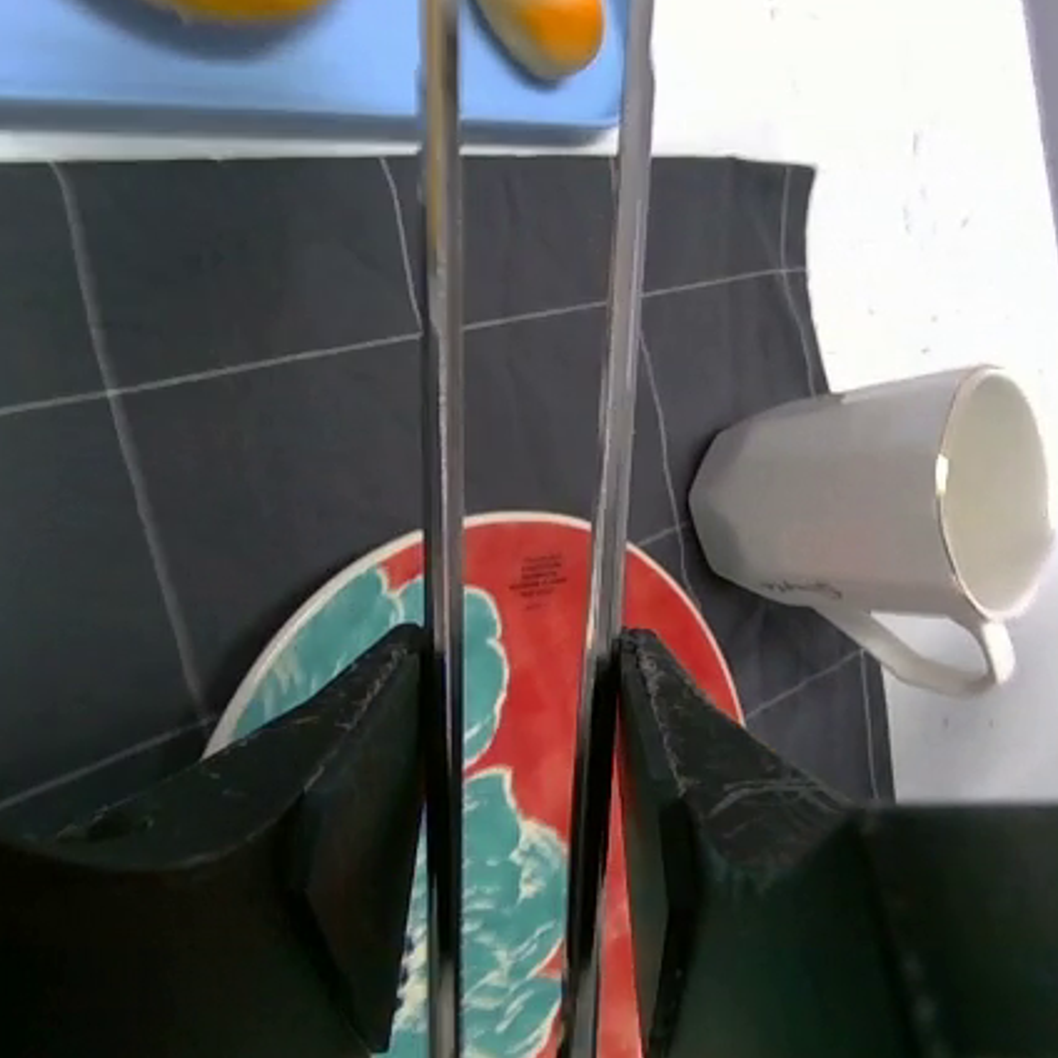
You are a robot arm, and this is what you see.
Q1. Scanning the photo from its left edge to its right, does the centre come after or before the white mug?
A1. before

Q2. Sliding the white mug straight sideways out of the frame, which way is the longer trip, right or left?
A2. left

